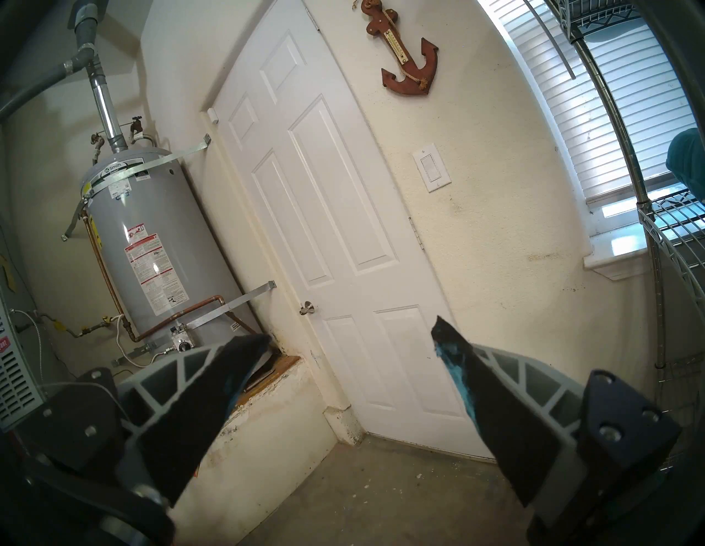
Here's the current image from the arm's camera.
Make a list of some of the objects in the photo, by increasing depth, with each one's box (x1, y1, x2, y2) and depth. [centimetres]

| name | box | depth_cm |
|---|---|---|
| brown wooden anchor | [361, 0, 438, 95] | 60.4 |
| white light switch | [413, 144, 451, 192] | 69.1 |
| white panel door | [214, 0, 491, 457] | 102.5 |
| gray water heater | [80, 147, 241, 345] | 128.0 |

